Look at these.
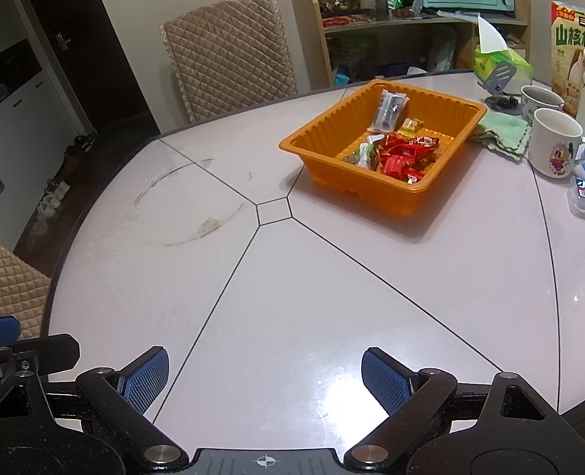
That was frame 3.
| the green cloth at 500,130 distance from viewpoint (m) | 0.49 |
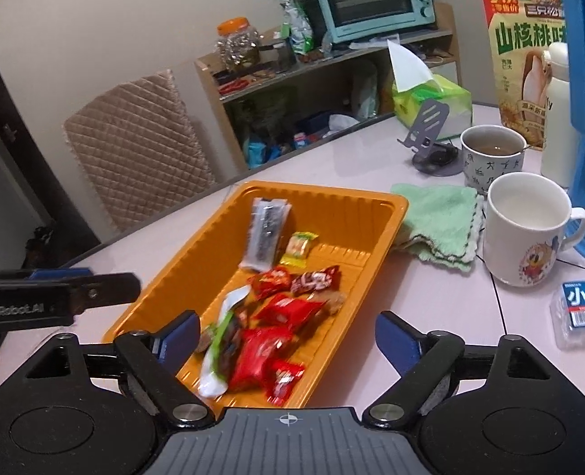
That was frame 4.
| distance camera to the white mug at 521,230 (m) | 0.22 |
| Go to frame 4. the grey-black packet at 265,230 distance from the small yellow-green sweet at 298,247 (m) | 0.04 |
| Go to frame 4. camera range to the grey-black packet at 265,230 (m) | 0.39 |
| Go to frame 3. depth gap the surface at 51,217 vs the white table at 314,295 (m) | 1.64 |
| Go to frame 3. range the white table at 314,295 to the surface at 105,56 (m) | 3.09 |
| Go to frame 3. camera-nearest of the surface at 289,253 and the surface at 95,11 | surface at 289,253 |
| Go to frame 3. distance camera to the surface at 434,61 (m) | 1.26 |
